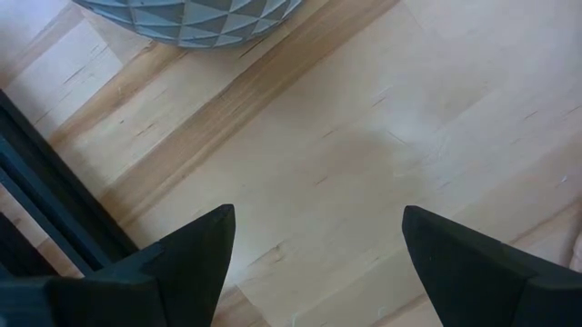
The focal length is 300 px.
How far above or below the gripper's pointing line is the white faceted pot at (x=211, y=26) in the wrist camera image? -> Up: 6.8 cm
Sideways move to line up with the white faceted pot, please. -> Left: 4.2 cm
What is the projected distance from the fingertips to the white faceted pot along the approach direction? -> 2.8 cm
